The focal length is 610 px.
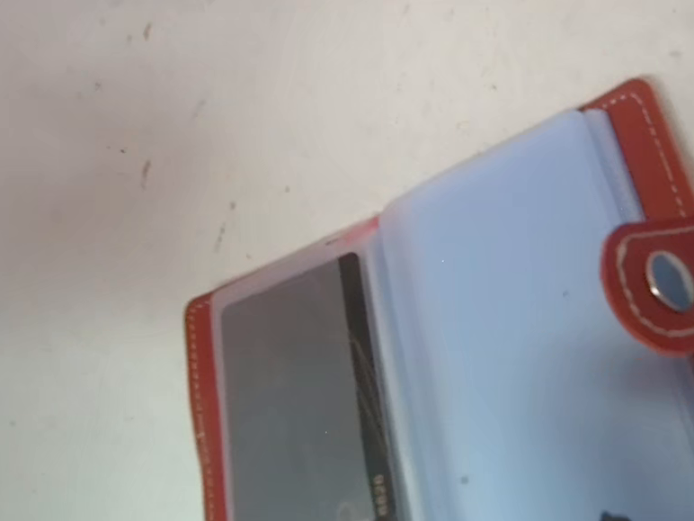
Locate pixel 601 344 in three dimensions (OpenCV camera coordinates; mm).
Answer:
(56, 18, 126)

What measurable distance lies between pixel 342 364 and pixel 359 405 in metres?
0.012

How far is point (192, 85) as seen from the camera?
10.04 inches

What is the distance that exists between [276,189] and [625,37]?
0.401 feet

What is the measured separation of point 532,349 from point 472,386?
0.060ft

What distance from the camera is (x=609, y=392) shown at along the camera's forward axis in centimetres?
12.4

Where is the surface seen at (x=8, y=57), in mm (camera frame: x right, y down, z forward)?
(-172, -103, 366)

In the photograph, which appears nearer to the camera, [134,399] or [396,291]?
[396,291]

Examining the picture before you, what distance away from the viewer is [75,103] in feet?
1.021

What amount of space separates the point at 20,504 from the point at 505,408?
0.212 m

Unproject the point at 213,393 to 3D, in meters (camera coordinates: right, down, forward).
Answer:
(-0.037, 0.037, 0.202)

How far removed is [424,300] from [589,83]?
0.225ft

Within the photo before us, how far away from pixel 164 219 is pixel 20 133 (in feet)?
0.435

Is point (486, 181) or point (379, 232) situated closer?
point (486, 181)

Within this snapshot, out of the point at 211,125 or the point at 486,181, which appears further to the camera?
the point at 211,125

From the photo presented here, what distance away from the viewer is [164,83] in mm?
268

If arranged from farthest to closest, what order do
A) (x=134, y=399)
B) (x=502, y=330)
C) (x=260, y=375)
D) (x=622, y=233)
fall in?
1. (x=134, y=399)
2. (x=260, y=375)
3. (x=502, y=330)
4. (x=622, y=233)

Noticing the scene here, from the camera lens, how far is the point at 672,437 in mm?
114

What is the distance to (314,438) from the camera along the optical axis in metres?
0.175

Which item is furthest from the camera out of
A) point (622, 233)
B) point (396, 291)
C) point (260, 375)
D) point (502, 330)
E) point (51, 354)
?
point (51, 354)

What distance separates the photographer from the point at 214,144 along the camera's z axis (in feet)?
0.785

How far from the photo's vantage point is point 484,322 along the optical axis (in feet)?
0.487

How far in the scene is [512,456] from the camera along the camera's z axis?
139 millimetres
